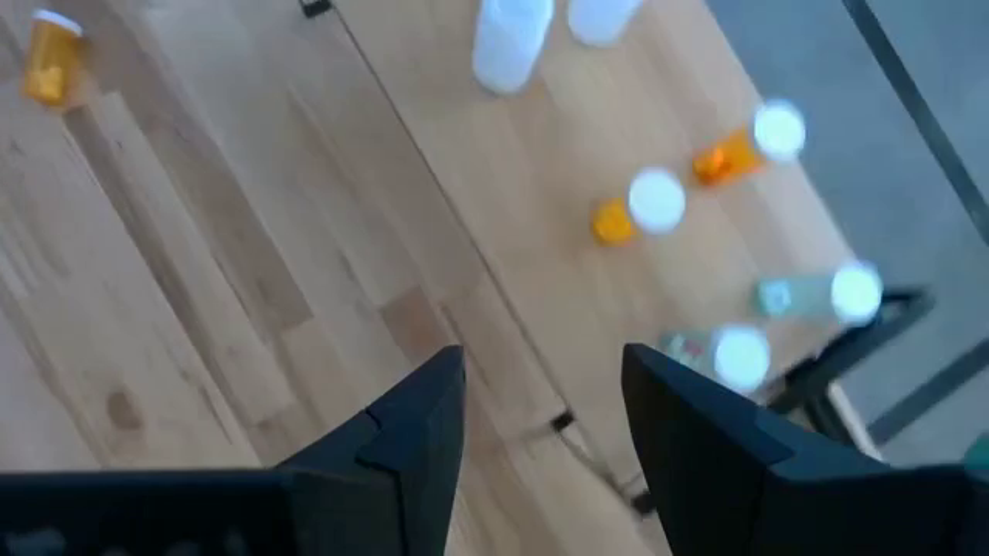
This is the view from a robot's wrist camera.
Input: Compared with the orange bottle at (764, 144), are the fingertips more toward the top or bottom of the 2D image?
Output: bottom
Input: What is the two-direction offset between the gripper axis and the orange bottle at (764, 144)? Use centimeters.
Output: 11 cm to the right, 3 cm up
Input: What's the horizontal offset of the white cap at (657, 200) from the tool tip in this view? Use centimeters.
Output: 6 cm to the right
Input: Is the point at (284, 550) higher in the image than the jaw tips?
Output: no
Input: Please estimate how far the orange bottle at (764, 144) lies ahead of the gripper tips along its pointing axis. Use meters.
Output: 0.14 m
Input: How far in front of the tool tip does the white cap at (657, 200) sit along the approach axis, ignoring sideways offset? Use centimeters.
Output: 12 cm
